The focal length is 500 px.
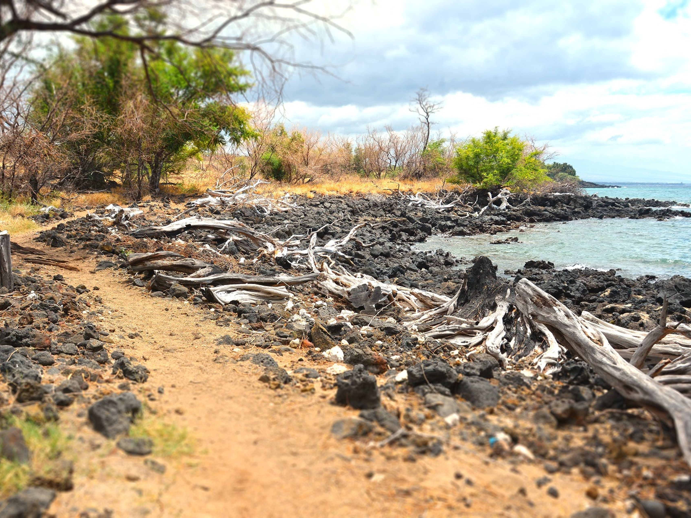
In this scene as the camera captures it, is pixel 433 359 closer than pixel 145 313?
Yes

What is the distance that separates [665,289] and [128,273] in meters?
10.6

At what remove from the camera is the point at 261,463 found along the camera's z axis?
3108 mm

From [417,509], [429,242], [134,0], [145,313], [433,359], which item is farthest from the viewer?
[429,242]

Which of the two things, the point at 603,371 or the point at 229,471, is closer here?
the point at 229,471

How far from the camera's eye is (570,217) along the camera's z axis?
3009 cm

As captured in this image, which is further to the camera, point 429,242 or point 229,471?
point 429,242

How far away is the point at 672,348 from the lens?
469 cm

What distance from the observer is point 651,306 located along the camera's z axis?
9422 mm

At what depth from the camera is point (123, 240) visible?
10843mm

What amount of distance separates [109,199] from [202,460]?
702 inches

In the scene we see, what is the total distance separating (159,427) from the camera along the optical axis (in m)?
3.39

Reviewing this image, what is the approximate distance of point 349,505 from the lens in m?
2.74

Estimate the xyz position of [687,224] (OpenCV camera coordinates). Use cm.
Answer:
(1987, -203, 2942)

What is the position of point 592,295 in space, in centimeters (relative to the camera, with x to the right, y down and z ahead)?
(504, 75, 1032)

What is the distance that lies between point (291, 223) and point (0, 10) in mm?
12853

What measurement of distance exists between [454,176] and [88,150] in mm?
24887

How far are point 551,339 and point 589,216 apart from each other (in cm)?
3029

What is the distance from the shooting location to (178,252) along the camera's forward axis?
31.4 ft

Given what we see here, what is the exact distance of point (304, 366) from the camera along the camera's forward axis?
5143mm

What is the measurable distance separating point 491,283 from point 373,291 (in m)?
1.79

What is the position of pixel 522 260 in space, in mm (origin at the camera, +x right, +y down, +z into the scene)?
(5548, 60, 15772)

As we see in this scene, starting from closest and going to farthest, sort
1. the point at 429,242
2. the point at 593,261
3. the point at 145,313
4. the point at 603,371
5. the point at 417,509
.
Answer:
the point at 417,509 → the point at 603,371 → the point at 145,313 → the point at 593,261 → the point at 429,242
